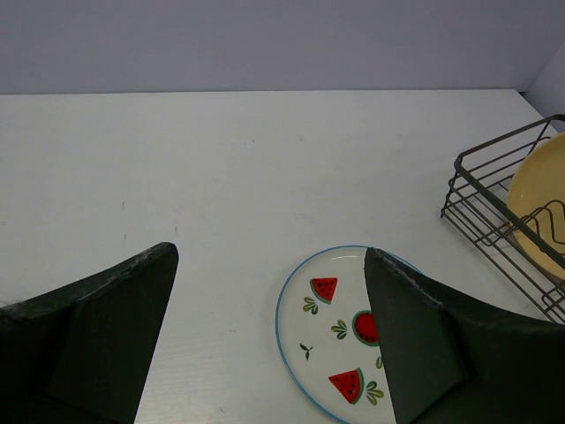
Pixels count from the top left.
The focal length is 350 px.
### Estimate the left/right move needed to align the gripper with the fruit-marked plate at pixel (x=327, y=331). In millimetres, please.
Probably 55 millimeters right.

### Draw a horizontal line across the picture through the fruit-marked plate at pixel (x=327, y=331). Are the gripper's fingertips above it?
Yes.

